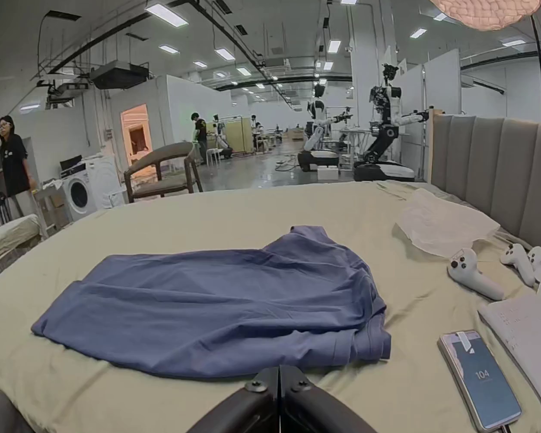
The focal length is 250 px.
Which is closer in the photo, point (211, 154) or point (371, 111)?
point (371, 111)

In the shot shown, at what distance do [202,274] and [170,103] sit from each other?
7876 mm

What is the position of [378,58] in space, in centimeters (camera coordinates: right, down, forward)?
(254.3, -404.2, 500.4)

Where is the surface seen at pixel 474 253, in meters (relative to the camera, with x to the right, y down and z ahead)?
(0.386, 0.052, 0.358)

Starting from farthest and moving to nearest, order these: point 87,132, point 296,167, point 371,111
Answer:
point 87,132
point 371,111
point 296,167

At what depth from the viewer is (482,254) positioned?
1.442 feet

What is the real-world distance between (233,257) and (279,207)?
36.4 centimetres

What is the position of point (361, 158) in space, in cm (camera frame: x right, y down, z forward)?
(105.5, -71.8, 275.4)

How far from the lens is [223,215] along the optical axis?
82.8 centimetres

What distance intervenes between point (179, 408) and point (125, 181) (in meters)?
2.08

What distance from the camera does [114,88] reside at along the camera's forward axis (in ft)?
22.19

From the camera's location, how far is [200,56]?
23.219 ft

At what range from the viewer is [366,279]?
354 mm

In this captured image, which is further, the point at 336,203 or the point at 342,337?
the point at 336,203

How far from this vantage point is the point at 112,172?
2.97 meters

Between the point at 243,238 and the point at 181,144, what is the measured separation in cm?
189.3

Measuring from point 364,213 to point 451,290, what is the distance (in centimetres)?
40.7

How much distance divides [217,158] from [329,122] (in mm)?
4230

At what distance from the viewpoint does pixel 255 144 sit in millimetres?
7713

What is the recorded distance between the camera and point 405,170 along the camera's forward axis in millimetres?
2513

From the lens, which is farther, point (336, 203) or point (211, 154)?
point (211, 154)

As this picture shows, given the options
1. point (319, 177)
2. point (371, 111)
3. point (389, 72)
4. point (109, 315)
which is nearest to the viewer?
point (109, 315)

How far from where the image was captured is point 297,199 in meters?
0.92
